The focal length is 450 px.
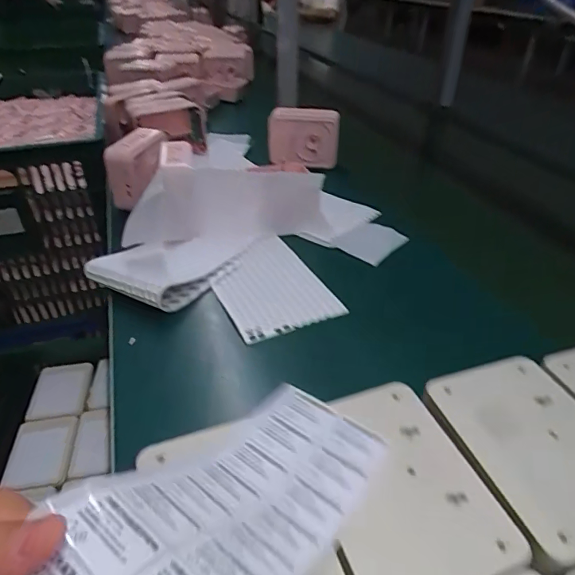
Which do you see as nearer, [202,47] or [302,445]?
[302,445]

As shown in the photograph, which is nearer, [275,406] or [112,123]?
[275,406]

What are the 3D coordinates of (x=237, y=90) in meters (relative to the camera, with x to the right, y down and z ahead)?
(-0.126, -0.492, 1.116)

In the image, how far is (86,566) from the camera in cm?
16.9

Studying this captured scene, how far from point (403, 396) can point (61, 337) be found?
2.733 feet

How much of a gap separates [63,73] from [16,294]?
0.669 m

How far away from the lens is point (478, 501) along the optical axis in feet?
0.916

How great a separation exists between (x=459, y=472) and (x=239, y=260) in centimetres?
36.8

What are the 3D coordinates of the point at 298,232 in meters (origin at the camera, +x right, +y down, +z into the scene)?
(0.016, -0.078, 0.627)

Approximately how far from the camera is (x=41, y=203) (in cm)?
83.7

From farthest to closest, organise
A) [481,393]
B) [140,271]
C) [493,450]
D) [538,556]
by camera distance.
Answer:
[140,271] > [481,393] > [493,450] > [538,556]

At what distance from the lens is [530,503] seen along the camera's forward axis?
10.85 inches

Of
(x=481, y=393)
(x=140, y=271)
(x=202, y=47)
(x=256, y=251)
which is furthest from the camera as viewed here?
(x=202, y=47)

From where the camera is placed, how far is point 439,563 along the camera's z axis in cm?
25.1

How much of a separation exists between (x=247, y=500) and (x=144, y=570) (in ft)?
0.300

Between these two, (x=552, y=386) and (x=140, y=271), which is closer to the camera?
(x=552, y=386)

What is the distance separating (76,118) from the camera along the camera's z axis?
1.024 meters

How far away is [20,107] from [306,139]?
2.474 feet

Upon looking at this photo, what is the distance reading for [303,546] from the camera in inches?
9.44

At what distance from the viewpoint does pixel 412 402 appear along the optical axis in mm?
341

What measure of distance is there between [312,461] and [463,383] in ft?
0.459

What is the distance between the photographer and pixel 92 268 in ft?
1.691

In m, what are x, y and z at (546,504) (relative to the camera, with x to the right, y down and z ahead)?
(0.160, 0.134, 0.275)
